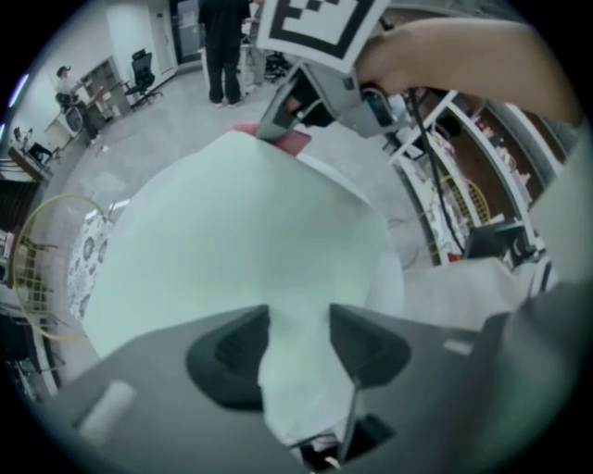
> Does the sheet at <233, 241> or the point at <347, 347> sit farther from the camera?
The sheet at <233, 241>
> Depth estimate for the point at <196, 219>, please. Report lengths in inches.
4.2 inches
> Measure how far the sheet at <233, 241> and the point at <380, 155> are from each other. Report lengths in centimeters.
220.2 centimeters
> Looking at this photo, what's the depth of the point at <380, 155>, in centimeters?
158.3 centimeters
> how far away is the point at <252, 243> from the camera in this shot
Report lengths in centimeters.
10.9 centimeters
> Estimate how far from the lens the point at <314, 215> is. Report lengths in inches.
4.9 inches
